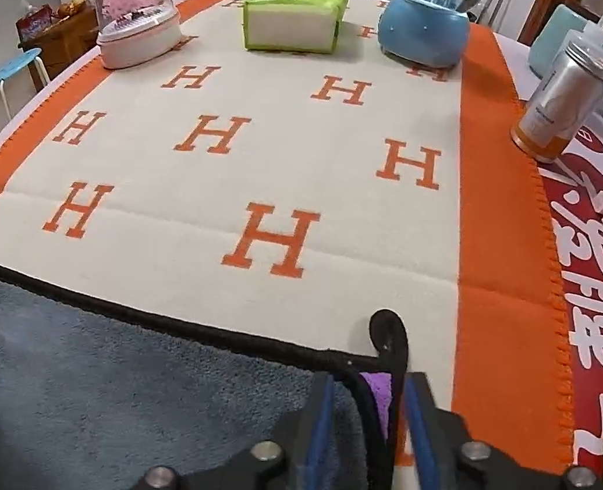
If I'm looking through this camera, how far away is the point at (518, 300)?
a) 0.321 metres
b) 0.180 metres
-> b
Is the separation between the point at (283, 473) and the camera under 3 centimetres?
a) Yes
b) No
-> b
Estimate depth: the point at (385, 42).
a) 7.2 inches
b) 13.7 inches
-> b
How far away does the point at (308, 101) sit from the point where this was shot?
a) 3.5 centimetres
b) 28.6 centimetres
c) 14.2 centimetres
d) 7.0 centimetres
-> b
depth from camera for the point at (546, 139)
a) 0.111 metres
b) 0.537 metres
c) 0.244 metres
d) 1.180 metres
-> c
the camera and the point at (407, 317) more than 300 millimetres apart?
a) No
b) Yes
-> a
